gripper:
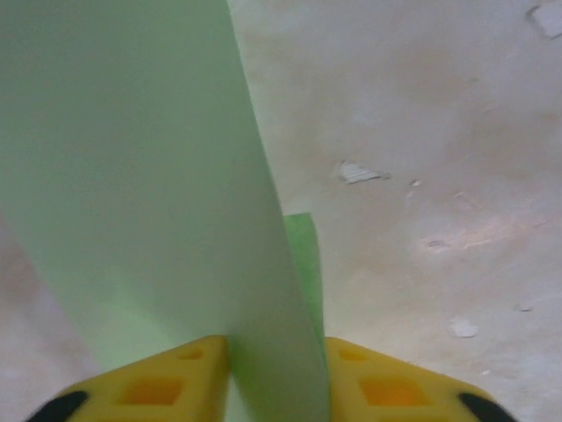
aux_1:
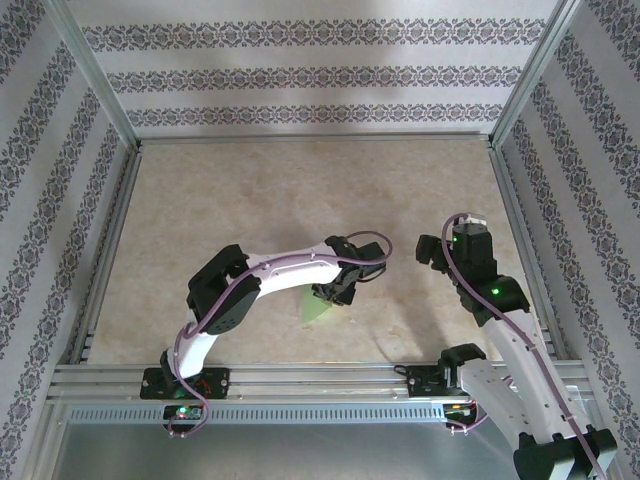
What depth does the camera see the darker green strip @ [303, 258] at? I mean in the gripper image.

103mm

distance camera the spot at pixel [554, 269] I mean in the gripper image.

97mm

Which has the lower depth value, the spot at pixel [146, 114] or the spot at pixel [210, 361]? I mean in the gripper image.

the spot at pixel [210, 361]

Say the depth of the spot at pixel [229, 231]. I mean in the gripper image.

102mm

